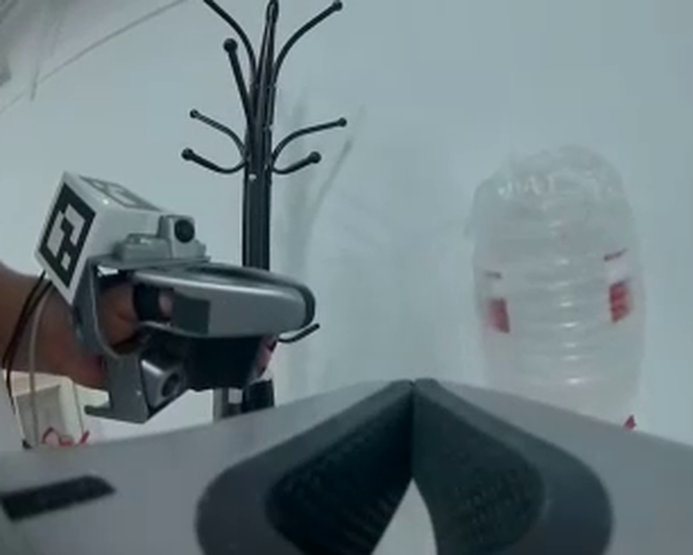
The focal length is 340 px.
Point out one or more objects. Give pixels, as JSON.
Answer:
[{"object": "large clear water bottle", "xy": [558, 295]}]

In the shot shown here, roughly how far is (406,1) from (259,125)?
56.3 centimetres

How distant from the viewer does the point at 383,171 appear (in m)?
0.79

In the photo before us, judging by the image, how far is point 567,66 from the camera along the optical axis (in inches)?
23.50

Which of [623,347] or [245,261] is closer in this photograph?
[623,347]

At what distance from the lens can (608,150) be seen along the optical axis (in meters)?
0.59

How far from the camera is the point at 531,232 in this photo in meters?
0.45

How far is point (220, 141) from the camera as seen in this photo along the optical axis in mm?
970

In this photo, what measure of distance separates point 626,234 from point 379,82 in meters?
0.67

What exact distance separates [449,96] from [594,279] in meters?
0.55

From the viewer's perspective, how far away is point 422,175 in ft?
2.47

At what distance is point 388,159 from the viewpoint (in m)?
0.78

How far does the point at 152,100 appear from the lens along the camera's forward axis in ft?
3.58

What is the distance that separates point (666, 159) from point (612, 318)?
48.0 cm

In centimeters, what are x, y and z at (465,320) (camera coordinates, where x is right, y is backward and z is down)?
(26.3, -74.4, 10.3)

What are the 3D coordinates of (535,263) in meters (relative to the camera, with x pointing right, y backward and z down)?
(0.276, -0.456, -0.013)

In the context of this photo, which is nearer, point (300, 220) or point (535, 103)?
point (535, 103)

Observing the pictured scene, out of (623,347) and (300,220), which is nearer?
(623,347)
